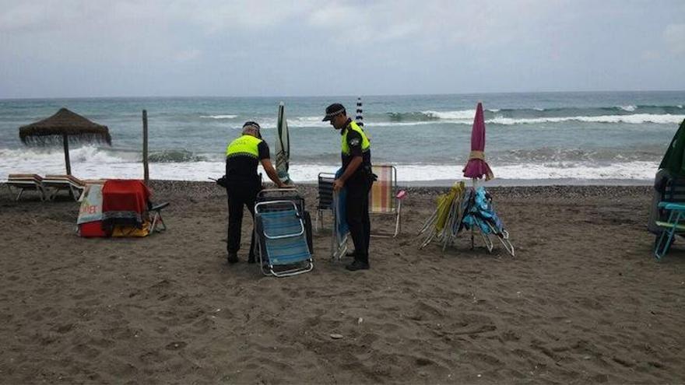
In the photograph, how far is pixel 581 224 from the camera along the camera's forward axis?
25.8 ft

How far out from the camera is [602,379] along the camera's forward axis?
10.7 feet

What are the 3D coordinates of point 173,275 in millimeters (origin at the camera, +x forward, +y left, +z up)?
(5367, 1652, -813)

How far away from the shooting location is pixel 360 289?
191 inches

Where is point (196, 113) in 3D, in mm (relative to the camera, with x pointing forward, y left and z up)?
(42250, 11211, 6099)

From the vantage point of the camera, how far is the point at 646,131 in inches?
1073

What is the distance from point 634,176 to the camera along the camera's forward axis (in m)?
14.2

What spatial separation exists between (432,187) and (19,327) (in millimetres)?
9188

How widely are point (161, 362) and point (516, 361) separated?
2.26 metres

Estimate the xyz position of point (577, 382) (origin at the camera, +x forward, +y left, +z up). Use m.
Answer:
(3.23, -1.38, -1.12)

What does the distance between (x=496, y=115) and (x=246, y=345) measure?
123ft

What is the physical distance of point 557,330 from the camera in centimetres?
395

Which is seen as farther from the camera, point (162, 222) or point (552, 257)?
point (162, 222)

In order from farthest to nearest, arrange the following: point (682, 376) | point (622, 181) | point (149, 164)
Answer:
point (149, 164) > point (622, 181) > point (682, 376)

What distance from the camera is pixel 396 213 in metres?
8.36

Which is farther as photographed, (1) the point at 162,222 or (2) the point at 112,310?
(1) the point at 162,222

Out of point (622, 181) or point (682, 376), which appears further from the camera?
point (622, 181)

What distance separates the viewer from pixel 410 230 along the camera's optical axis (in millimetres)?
7523

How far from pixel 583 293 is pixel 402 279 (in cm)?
157

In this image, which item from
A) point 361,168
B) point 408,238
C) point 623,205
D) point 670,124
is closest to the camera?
point 361,168

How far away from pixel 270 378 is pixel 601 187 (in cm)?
1051

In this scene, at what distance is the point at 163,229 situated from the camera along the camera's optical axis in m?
7.45

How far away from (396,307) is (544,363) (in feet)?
4.15
